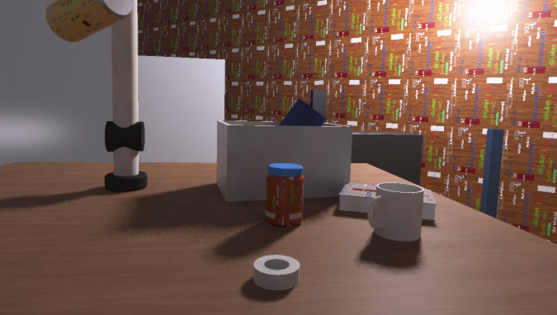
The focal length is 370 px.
Point (352, 154) nearer to the lens than the jar located at (284, 195)?
Answer: No.
Which object, point (342, 292) or the can located at (89, 8), has more distance to the camera?
Answer: The can located at (89, 8).
which of the mug located at (397, 211) and point (280, 284) does the camera see from farther away
Answer: The mug located at (397, 211).
What's the distance to point (418, 157) from the camera position? Measure in cm. Roughly is fine.
Answer: 249 cm.
i need the depth for point (241, 190)
Measure in cm. Roughly is fine.
Answer: 84 cm.
Can you tell how far point (321, 180) is from the camera? Measure in cm. Roughly is fine.
Answer: 89 cm.
What's the distance from my viewpoint to point (345, 185)? Measure in cm. Roughly is fine.
Answer: 87 cm.
